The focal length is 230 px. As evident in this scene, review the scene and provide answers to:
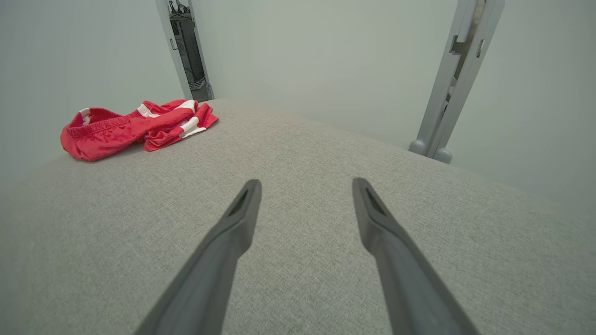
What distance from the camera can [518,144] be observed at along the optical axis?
49.4cm

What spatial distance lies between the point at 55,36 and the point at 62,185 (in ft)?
1.738

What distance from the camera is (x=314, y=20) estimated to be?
66.0 centimetres

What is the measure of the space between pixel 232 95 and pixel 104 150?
2.537 feet

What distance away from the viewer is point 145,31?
70.6 centimetres

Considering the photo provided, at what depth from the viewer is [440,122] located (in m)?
0.583

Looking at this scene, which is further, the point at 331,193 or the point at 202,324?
the point at 331,193

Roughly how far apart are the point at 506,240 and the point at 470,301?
9.1cm

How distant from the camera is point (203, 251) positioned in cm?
7.0

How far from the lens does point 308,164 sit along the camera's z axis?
0.326m

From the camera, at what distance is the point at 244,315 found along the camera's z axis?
0.573ft

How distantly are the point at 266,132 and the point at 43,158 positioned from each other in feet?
2.387

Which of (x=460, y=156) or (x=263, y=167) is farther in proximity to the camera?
(x=460, y=156)

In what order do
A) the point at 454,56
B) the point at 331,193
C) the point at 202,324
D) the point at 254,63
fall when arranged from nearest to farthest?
the point at 202,324 < the point at 331,193 < the point at 454,56 < the point at 254,63

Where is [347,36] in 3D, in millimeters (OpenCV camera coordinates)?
(138, -355, 623)

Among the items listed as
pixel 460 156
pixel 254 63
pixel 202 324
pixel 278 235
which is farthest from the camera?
pixel 254 63

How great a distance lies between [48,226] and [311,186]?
32.5 cm

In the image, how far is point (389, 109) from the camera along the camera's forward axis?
64.5 centimetres

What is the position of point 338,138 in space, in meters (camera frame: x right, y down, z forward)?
(0.072, -0.047, 0.399)

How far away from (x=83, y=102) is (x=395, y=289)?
92.4 centimetres

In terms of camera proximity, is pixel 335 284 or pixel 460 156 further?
pixel 460 156

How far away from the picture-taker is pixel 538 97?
43.9 centimetres

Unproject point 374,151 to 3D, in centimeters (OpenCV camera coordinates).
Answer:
(12.3, -2.3, 36.4)
